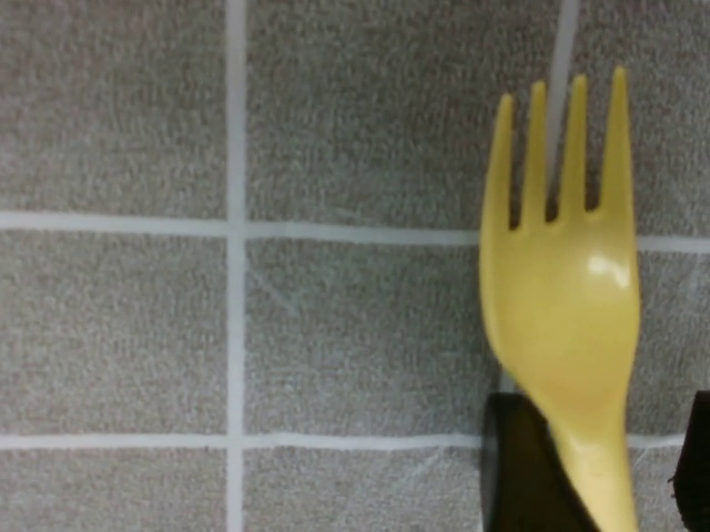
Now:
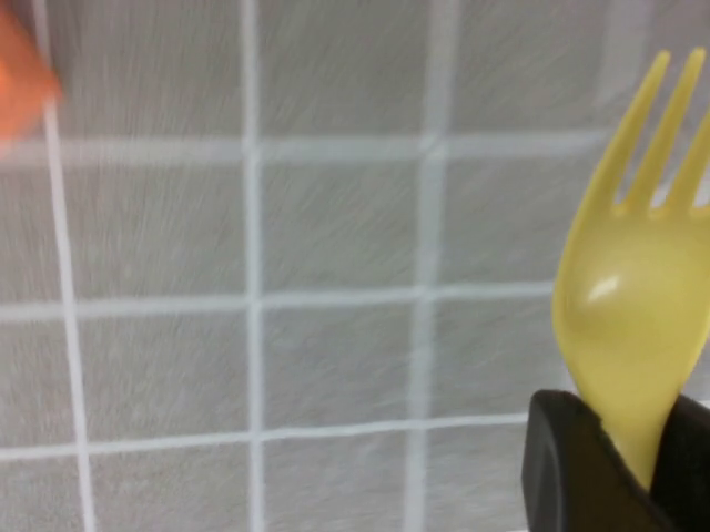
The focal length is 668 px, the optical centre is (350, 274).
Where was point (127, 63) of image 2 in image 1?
out of view
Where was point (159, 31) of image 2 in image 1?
out of view
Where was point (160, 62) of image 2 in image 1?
out of view
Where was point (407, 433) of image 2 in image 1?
hidden
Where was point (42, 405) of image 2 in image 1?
out of view
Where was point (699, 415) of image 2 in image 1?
on the gripper
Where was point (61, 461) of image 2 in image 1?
out of view
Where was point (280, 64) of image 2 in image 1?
out of view
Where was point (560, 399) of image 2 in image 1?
on the gripper
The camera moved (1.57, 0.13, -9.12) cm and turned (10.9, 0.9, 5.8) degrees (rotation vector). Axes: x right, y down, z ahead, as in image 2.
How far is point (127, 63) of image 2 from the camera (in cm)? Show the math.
Same point in image 1: out of view, so can't triangulate
Depth by eye ≈ 20.0 cm
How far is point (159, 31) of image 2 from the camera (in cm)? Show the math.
Same point in image 1: out of view, so can't triangulate
Depth by eye ≈ 19.9 cm
